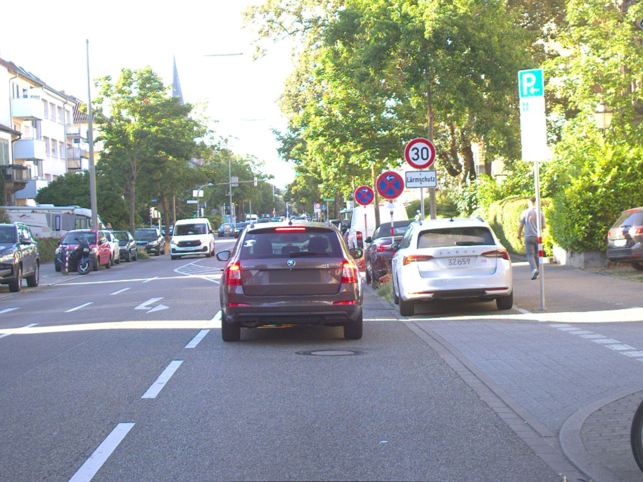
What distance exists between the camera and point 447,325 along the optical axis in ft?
64.0

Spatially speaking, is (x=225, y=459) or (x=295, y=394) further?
(x=295, y=394)

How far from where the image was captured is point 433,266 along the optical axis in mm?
20638

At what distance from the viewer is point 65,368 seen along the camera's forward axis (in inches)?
565

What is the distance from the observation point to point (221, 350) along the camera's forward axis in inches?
627

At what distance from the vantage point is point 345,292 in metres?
15.8

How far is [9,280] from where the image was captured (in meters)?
35.5

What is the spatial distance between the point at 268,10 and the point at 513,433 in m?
41.6

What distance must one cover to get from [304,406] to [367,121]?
99.4 ft

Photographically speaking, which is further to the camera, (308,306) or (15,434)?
(308,306)

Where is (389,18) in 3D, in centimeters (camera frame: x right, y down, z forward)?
(125, -404, 2518)

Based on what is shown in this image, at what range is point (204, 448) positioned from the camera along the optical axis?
9176mm

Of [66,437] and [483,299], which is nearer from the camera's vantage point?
[66,437]

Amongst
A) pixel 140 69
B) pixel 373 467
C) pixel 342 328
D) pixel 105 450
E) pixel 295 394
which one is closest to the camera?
pixel 373 467

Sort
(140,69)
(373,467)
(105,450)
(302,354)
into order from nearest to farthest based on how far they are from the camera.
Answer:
(373,467) → (105,450) → (302,354) → (140,69)

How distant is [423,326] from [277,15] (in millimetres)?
33538

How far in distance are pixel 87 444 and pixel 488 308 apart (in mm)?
13584

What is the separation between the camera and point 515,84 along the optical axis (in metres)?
25.3

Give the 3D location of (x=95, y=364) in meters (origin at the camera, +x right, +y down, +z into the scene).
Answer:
(-2.41, 1.30, 14.65)

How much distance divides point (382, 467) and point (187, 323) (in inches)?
489

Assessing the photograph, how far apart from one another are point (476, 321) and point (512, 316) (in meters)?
0.61

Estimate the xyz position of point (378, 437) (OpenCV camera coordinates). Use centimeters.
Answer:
(40, 136, 960)

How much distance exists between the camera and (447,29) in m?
24.1
